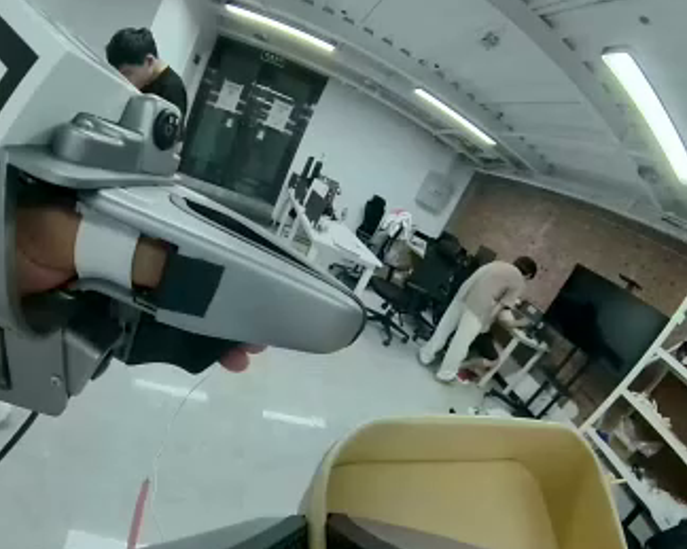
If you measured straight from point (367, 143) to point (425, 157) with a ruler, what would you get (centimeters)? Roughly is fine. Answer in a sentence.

In the real scene, point (367, 143) and point (425, 157) are separated by 108 cm, point to point.

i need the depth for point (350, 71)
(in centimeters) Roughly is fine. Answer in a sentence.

Looking through the camera, point (350, 71) is about 475 cm away.

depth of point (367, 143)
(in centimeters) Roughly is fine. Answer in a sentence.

The distance from the camera to point (367, 143) is 559 cm.

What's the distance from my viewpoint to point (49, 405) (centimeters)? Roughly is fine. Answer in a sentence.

Point (49, 405) is at a depth of 10 cm.

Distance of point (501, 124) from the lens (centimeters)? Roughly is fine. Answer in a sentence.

Point (501, 124) appears at a camera distance of 400 cm.

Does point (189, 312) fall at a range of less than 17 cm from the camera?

Yep

